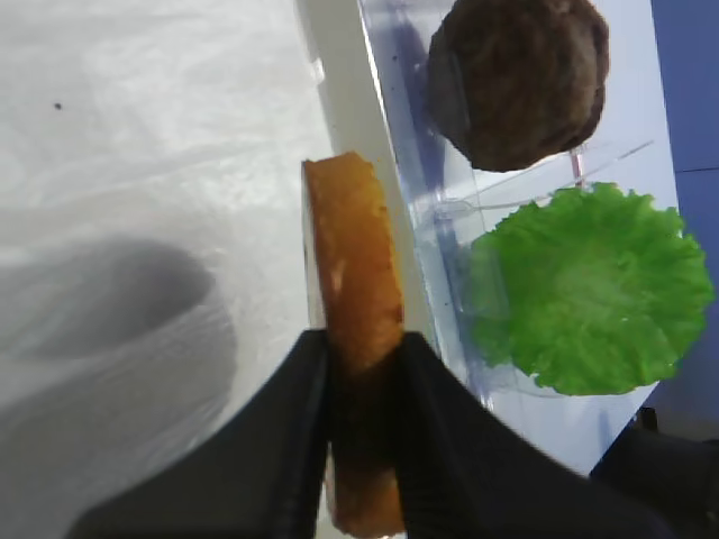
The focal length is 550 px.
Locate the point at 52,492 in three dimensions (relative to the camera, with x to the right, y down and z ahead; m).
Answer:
(-0.098, 0.079, 0.175)

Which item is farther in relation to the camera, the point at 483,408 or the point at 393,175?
the point at 393,175

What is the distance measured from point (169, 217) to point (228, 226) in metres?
0.02

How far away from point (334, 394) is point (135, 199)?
121 mm

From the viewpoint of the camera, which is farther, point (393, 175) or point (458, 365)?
point (458, 365)

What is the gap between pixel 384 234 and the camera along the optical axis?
0.365ft

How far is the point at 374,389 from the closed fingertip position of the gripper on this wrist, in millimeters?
13

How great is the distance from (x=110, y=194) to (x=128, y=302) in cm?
3.7

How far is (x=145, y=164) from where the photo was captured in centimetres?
19.6

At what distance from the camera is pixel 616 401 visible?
471 mm

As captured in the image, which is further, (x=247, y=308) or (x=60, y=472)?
(x=247, y=308)

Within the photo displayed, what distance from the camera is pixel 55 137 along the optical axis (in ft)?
0.58

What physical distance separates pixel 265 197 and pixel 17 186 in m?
0.09

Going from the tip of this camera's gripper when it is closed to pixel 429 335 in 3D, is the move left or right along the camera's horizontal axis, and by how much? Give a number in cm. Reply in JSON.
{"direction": "right", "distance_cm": 3.2}

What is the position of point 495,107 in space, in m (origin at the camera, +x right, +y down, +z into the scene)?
(0.064, -0.065, 0.261)

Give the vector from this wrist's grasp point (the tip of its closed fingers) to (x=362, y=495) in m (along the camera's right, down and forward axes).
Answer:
(-0.001, 0.024, -0.008)

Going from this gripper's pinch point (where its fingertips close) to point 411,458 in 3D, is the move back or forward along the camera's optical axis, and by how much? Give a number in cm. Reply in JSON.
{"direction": "back", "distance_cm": 2.8}

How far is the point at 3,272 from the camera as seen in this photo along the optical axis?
0.17 m

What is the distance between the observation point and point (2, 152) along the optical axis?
0.549ft

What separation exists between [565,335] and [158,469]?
0.21m

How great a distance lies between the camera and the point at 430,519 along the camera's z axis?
7.2 cm

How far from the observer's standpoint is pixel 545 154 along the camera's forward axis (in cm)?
25.9

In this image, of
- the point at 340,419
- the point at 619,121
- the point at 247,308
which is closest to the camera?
the point at 340,419

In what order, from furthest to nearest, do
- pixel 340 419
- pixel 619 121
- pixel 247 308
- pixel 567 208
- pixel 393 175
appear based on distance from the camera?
pixel 619 121 → pixel 567 208 → pixel 393 175 → pixel 247 308 → pixel 340 419

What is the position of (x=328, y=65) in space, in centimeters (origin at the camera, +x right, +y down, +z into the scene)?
(-1.4, -8.0, 24.8)

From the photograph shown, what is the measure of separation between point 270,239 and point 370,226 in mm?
124

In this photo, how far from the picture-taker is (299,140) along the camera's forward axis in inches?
9.43
